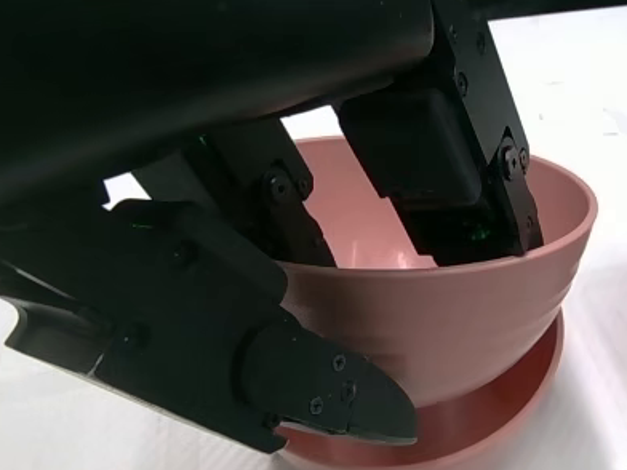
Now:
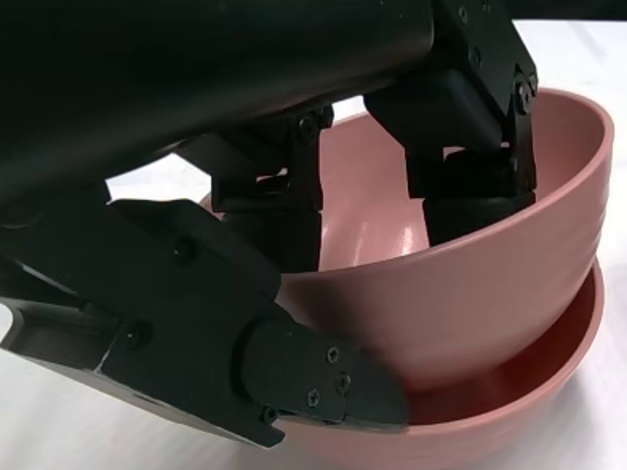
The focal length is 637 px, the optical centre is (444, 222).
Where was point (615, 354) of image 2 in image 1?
[586, 357]
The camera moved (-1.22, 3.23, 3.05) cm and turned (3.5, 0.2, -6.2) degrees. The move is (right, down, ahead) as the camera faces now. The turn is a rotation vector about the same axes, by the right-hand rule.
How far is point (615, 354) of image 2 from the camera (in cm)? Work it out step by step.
In image 1: (586, 357)
Lens distortion: small
Corrected for the turn = (586, 357) rotated by (-3.5, -0.2, 6.2) degrees = (568, 413)
Shift in y = 413 − 354 = 59 px
Pixels from centre = 413 − 222 = 191 px
Depth = (focal length × move down − pixels from centre × move ahead) / shift = (637 × 3.23 − 191 × 3.05) / 59 = (2057.51 − 582.55) / 59 = 1474.96 / 59 = 25.0 cm
